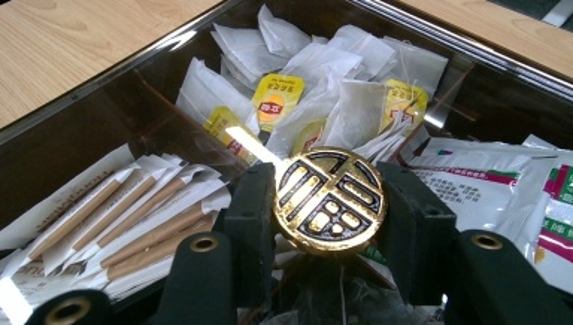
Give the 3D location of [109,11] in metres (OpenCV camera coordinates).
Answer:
(-0.154, -0.132, 0.286)

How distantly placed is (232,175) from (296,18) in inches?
4.87

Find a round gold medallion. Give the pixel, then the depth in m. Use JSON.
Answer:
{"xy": [329, 200], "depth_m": 0.089}

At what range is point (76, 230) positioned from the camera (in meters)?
0.143

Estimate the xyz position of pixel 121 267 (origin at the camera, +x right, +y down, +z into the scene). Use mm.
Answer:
(-63, 40, 125)

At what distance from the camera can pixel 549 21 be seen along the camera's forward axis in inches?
48.61

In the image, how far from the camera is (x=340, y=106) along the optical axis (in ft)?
0.502

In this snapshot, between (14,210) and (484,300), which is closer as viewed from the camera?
(484,300)

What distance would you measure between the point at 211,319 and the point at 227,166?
9.9 centimetres

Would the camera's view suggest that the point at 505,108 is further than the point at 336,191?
Yes

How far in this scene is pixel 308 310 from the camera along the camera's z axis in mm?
104

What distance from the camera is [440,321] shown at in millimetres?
97

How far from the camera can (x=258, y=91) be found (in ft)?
0.566

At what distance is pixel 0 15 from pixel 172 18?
0.150m

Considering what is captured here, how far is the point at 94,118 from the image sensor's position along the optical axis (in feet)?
0.518

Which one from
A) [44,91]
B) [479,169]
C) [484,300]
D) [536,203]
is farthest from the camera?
[44,91]

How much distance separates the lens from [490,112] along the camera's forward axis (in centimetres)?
17.6

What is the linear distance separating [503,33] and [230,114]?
23.8 centimetres
